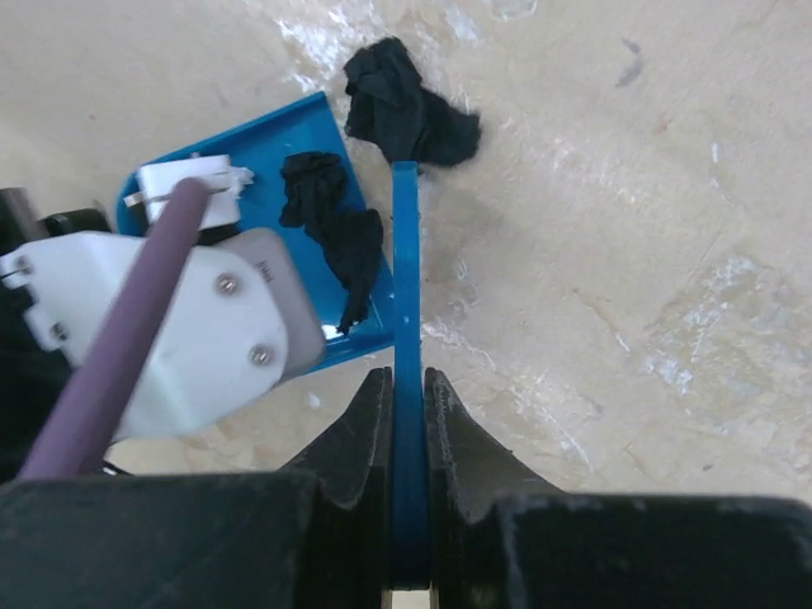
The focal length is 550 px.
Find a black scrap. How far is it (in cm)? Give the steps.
Pixel: (402, 117)
Edges: (347, 62), (454, 164)
Size in the image = sqrt((454 - 347)**2 + (164 - 62)**2) = 148 px
Actual size ~ 6.6 cm
Depth = focal length * actual size / size in the image = 550 * 6.6 / 148 = 24.5 cm
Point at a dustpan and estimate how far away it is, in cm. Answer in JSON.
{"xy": [294, 130], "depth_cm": 26.4}
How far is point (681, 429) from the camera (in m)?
0.293
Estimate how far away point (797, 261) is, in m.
0.262
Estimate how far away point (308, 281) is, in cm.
28.6
